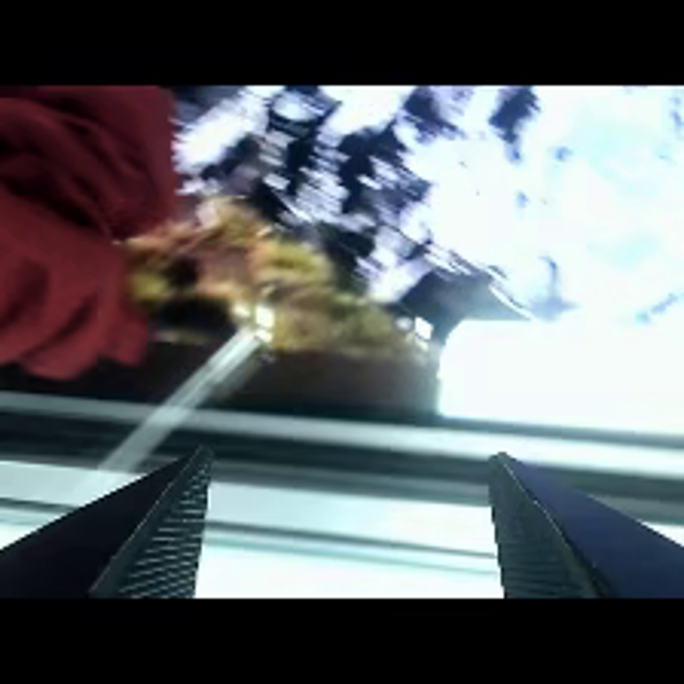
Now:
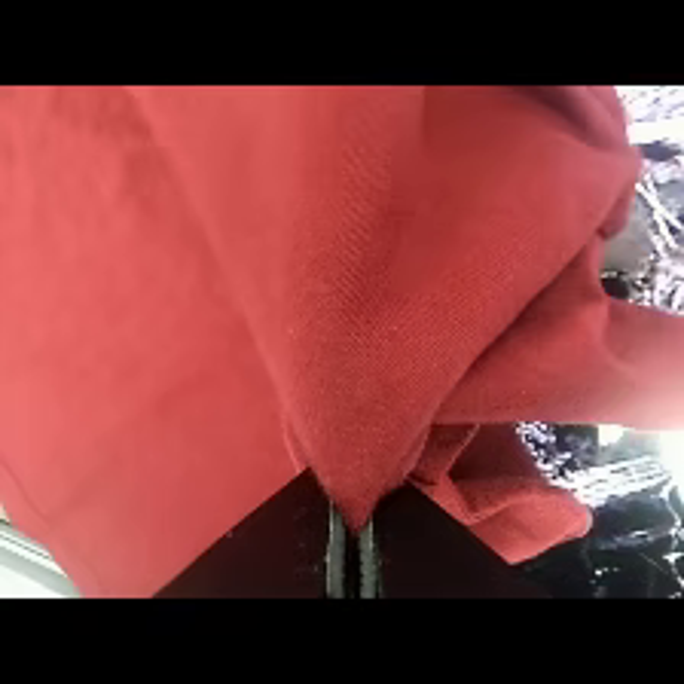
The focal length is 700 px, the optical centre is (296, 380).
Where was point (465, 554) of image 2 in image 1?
on the gripper
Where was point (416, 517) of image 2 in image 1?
on the gripper
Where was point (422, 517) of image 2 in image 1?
on the gripper
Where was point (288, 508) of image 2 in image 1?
on the gripper
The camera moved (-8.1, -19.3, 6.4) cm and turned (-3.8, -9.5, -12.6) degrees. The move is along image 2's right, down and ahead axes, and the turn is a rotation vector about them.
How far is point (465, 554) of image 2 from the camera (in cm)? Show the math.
Match in image 1: it moves with the camera, so can't triangulate
Estimated depth ≈ 11.5 cm
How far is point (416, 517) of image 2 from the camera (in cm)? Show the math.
Match in image 1: it moves with the camera, so can't triangulate
Estimated depth ≈ 12.8 cm
